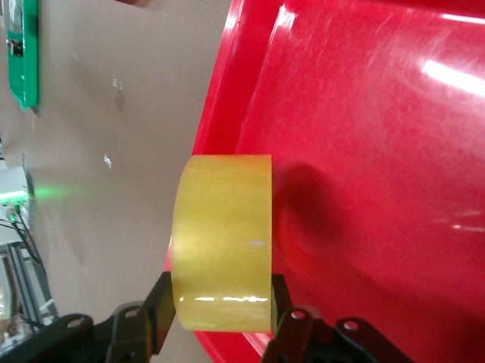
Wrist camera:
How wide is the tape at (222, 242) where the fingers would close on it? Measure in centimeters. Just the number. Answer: 5.0
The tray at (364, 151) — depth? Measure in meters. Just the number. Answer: 0.182
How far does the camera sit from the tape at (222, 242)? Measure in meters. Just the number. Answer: 0.140
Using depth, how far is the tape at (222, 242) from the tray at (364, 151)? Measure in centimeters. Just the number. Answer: 10.6
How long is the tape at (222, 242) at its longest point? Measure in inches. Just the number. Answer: 3.8
